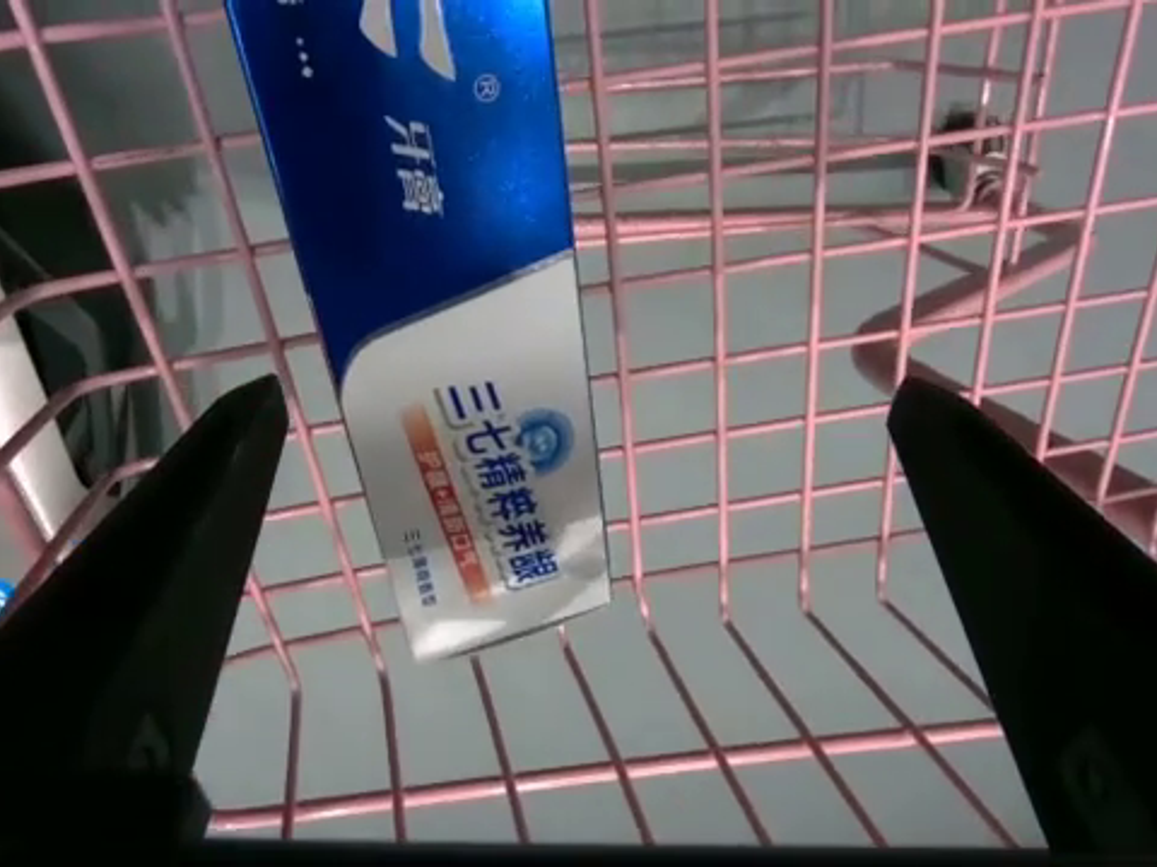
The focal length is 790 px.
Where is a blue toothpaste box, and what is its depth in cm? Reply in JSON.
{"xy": [406, 85], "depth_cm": 9.8}
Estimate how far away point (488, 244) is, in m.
0.111
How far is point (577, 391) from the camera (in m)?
0.127
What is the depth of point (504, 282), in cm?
11.4
